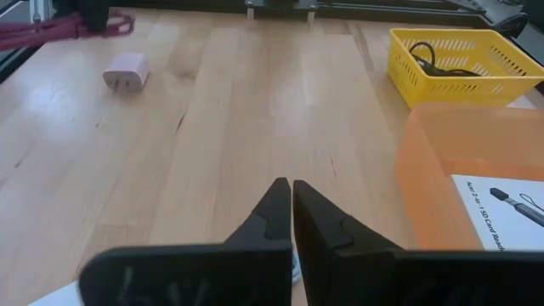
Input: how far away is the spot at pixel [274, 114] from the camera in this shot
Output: 32.3 centimeters
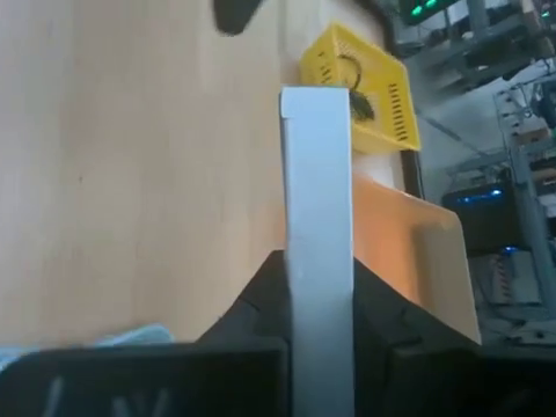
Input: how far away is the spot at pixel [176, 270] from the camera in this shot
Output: 25.2 centimeters
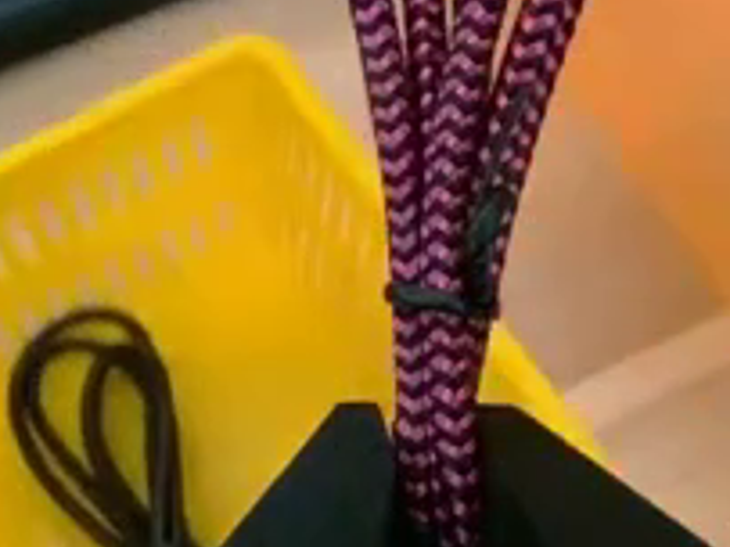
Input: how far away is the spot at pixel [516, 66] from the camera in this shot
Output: 10.4 centimeters
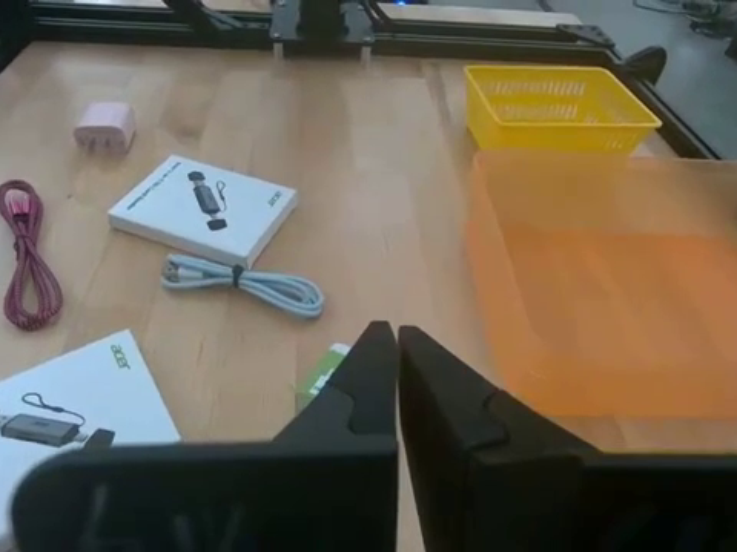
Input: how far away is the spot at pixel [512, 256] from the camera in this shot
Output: 38.5 centimeters
